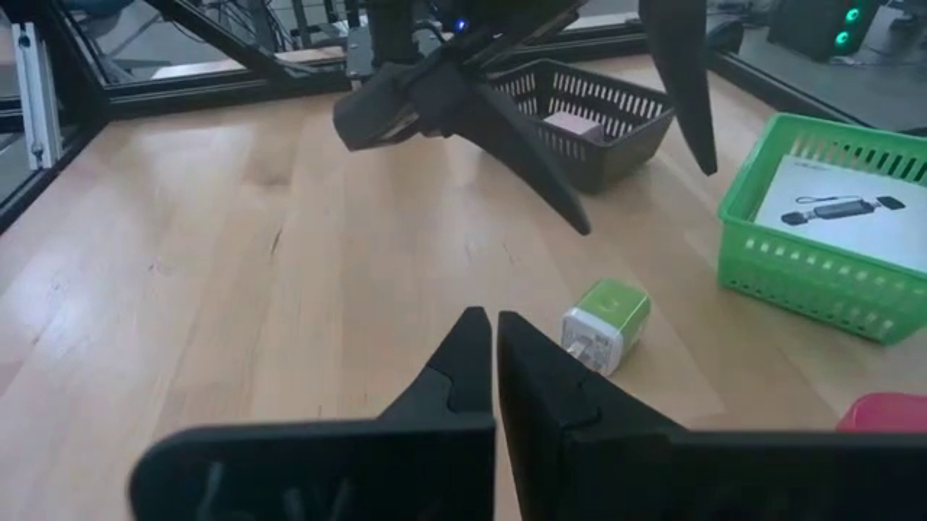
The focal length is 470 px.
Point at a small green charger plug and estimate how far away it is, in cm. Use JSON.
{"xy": [607, 322], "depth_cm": 23.7}
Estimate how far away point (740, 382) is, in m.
0.243
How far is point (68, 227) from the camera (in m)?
0.382
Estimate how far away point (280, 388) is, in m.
0.253
